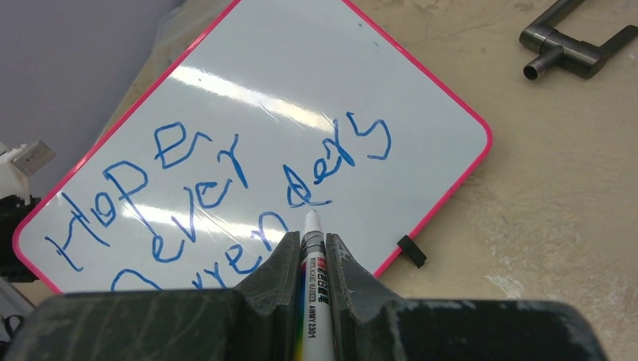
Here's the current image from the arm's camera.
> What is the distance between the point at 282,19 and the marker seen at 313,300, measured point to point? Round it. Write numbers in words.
thirty-three centimetres
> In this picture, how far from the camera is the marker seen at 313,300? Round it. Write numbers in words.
ten centimetres
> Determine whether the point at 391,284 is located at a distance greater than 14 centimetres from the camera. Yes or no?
yes
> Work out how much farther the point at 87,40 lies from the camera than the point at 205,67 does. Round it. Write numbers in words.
thirty-five centimetres
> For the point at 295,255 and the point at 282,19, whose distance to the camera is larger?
the point at 282,19
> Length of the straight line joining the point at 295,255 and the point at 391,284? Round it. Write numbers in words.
twenty-eight centimetres
